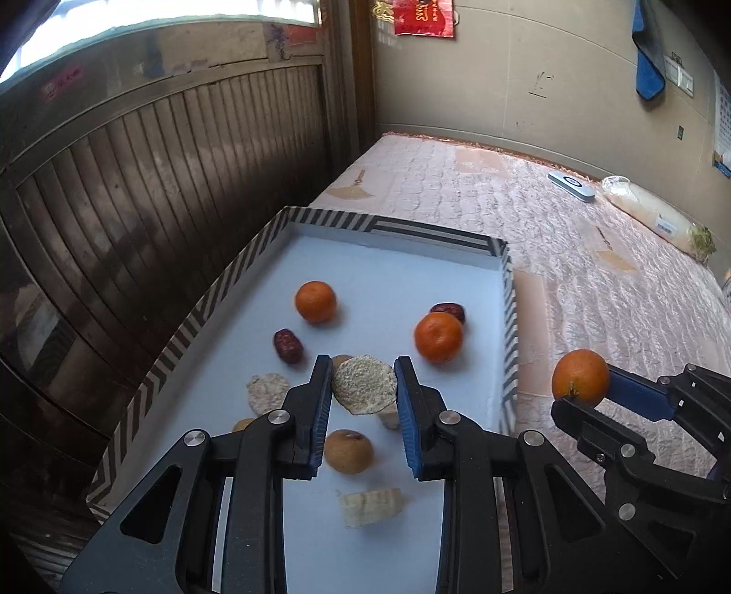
What depth would a depth sensor at the camera report for the point at (196, 359)?

19.0 centimeters.

What depth would a depth sensor at the camera report for the point at (395, 355)?

19.5 centimeters.

What depth would a depth sensor at the camera report for the point at (423, 278)?

24.6 centimeters.

What depth would a depth sensor at the camera report for the point at (216, 238)?

34.9 centimeters.

What depth would a depth sensor at the camera report for the point at (539, 221)?

31.6 centimeters.

What depth would a depth sensor at the camera report for the point at (194, 140)?

26.2 centimeters.

How much distance separates the camera from the point at (397, 451)?

15.0 centimeters.

